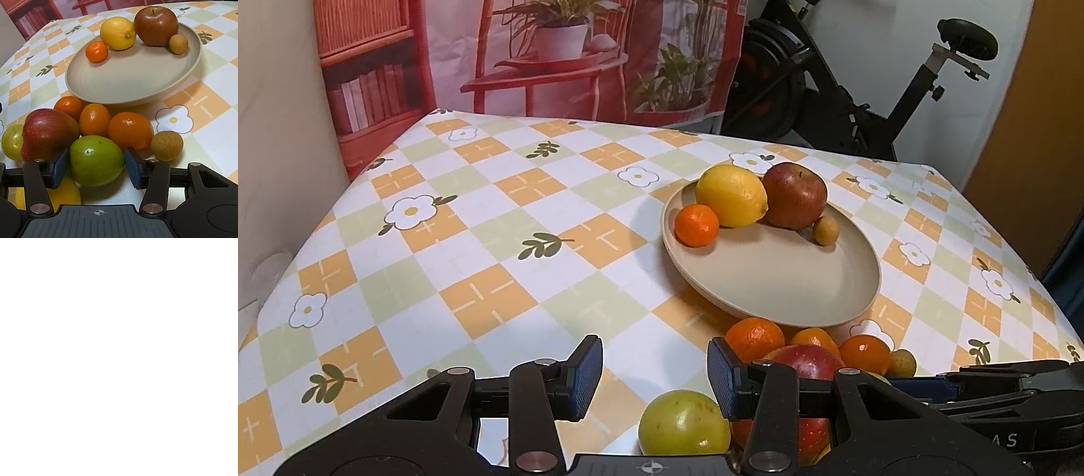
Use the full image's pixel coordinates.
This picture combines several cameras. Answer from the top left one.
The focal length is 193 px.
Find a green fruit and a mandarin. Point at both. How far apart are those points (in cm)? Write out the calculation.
Green fruit: at (96, 160), depth: about 12.9 cm
Mandarin: at (96, 51), depth: about 29.0 cm
Offset in the image plane: about 12.3 cm
Depth offset = 29.0 - 12.9 = 16.1 cm
Total distance = sqrt(offset in the image plane^2 + depth offset^2) = sqrt(12.3^2 + 16.1^2) = 20.3 cm
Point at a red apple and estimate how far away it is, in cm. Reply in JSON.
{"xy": [49, 133], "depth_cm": 16.2}
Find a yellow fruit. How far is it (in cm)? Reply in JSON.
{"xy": [65, 195], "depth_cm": 12.3}
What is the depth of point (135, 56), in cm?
27.7
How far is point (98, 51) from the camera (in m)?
0.290
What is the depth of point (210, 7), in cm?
31.0
